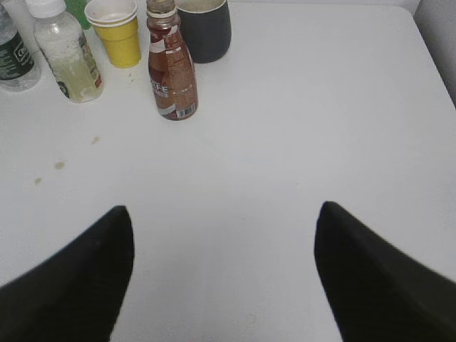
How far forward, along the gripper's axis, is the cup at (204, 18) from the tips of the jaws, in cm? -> About 41.2 cm, forward only.
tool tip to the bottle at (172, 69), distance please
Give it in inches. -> Around 12.3 in, I'd say.
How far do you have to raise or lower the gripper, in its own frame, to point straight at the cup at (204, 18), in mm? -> Go 49 mm up.
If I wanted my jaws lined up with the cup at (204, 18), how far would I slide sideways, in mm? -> Just about 21 mm to the left.
